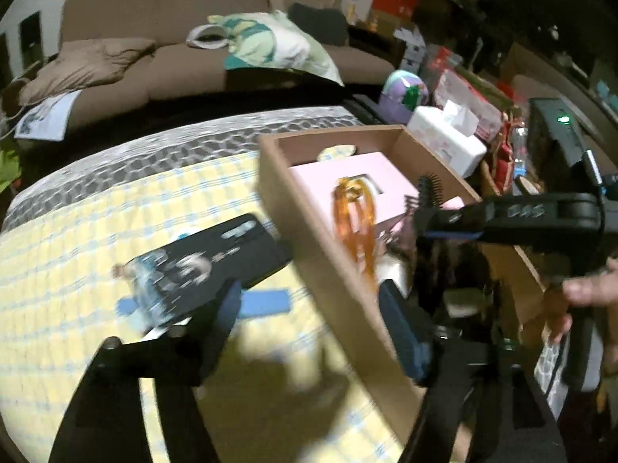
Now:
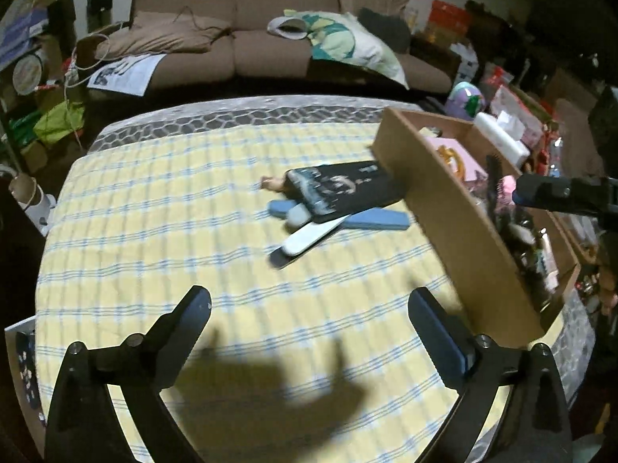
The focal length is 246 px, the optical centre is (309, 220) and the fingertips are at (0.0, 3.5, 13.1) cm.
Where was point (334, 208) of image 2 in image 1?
[173, 312]
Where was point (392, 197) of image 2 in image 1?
[267, 269]
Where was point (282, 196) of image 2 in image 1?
[132, 291]
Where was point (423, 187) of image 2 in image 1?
[307, 250]
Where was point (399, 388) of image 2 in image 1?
out of view
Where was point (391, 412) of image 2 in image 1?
out of view
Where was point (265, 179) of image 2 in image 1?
[119, 267]
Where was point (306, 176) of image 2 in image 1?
[147, 267]
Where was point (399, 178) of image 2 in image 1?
[284, 234]
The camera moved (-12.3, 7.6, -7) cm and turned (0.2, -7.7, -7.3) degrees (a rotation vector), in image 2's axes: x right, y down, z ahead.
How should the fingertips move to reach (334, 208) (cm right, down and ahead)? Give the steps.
In image 1: (173, 312)
Lens distortion: too large to triangulate
Estimated depth ≈ 25.6 cm
Right of the camera = (x − centre x) × depth / focal length = (334 − 309) × 25.6 / 246 = 2.6 cm
Down from the camera = (y − centre y) × depth / focal length = (208 − 220) × 25.6 / 246 = -1.2 cm
Offset = (right, down, depth) − fingertips = (2.6, -1.2, 25.6) − (0.0, 3.5, 13.1) = (2.6, -4.7, 12.5) cm
Between the fingers? no
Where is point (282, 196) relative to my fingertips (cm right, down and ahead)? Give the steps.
In image 1: (132, 291)
Lens distortion: too large to triangulate
Estimated depth ≈ 29.4 cm
Right of the camera = (x − centre x) × depth / focal length = (282 − 309) × 29.4 / 246 = -3.2 cm
Down from the camera = (y − centre y) × depth / focal length = (196 − 220) × 29.4 / 246 = -2.9 cm
Offset = (right, down, depth) − fingertips = (-3.2, -2.9, 29.4) − (0.0, 3.5, 13.1) = (-3.2, -6.4, 16.3) cm
Between the fingers? no
